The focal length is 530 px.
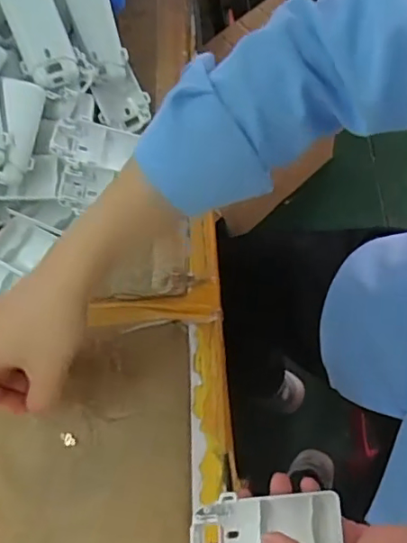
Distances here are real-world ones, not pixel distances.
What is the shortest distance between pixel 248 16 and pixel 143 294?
0.83m

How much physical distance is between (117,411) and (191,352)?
7.8 cm

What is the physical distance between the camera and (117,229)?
0.37m

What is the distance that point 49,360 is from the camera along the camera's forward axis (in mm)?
389

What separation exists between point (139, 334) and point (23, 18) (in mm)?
293

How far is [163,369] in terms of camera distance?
466mm

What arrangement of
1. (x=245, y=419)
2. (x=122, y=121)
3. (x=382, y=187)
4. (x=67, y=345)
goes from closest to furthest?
(x=67, y=345), (x=122, y=121), (x=245, y=419), (x=382, y=187)

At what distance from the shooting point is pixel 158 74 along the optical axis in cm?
55.6

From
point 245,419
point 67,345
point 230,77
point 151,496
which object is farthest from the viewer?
point 245,419

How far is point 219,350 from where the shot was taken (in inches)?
18.08

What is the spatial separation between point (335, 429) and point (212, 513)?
791 mm

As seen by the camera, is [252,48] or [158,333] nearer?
[252,48]

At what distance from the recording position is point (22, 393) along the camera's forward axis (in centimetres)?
42.3

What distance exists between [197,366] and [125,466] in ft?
0.32

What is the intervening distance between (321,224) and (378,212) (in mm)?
140

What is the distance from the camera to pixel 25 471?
456mm

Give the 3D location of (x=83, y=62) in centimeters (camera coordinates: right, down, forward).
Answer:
(-10.8, -19.2, 50.5)

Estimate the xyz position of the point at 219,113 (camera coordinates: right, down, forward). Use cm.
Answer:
(1.1, -10.3, 34.7)

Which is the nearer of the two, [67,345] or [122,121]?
[67,345]

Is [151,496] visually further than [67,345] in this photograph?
Yes

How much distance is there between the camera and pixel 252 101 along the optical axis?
0.35 metres

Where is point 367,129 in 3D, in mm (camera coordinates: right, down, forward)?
(117, -101, 364)

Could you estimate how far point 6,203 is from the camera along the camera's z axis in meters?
0.51
